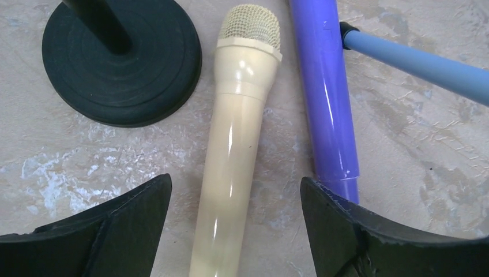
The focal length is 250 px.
Should someone who says the purple microphone appears right of the gripper in the wrist camera view be corrected?
no
Sorting the image centre and the matte black holder near (123,52) by x descending, which comes first, the centre or the object?
the centre
